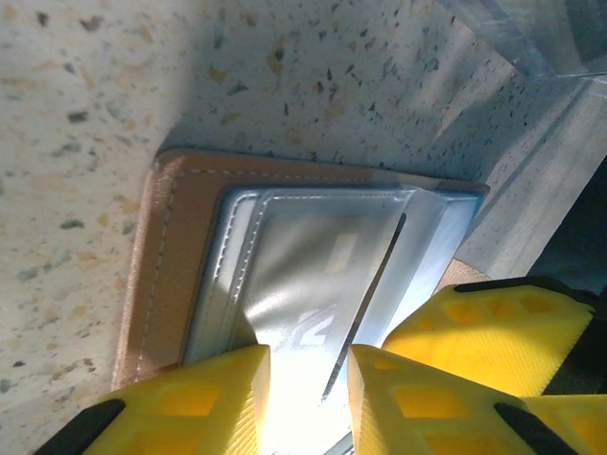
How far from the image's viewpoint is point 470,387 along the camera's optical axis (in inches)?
2.65

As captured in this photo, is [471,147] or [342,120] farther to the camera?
[471,147]

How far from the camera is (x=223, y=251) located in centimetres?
7.5

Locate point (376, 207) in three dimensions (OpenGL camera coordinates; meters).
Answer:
(0.021, 0.006, -0.110)

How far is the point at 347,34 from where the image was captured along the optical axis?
71 millimetres

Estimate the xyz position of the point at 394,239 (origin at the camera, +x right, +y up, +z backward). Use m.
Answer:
(0.031, -0.004, -0.129)

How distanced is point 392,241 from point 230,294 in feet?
0.218

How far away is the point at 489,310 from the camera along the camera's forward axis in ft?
0.392

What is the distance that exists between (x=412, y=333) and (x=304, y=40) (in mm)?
88

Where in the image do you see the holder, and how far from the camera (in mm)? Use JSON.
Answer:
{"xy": [173, 246], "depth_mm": 67}

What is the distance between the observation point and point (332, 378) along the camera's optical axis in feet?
0.494

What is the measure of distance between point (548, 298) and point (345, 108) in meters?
0.093

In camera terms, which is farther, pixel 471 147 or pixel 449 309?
pixel 471 147

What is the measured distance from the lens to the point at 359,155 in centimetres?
9.5

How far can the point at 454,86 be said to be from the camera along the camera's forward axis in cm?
11.1

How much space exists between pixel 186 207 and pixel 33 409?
0.045 meters

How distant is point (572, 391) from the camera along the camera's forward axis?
120 mm

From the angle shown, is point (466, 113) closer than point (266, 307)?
No
